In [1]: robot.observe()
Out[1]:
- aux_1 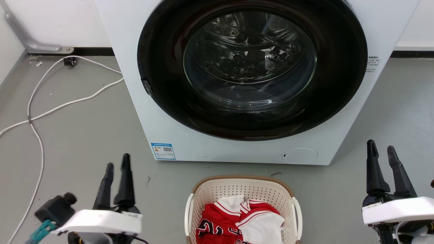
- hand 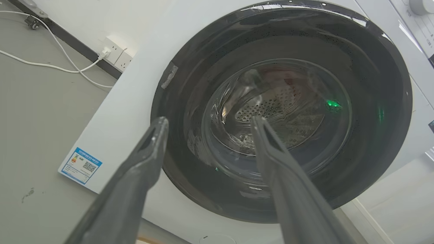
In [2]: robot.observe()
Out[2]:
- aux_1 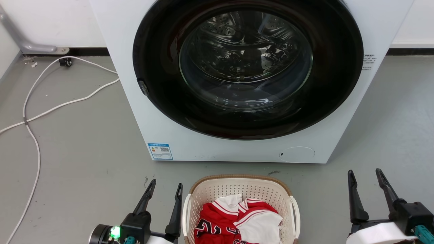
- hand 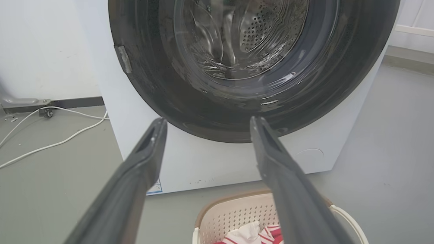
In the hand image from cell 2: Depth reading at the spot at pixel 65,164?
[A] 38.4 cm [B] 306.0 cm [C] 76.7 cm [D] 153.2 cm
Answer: C
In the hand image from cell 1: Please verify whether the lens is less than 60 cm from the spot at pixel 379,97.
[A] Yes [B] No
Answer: A
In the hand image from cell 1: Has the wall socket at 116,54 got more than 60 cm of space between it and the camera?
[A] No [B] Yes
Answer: B
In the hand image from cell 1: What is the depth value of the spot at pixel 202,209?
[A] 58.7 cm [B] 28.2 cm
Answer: A
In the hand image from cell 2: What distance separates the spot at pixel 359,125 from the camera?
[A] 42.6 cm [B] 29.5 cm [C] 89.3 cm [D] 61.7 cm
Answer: C
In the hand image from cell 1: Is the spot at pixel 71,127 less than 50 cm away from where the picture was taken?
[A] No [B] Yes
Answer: A
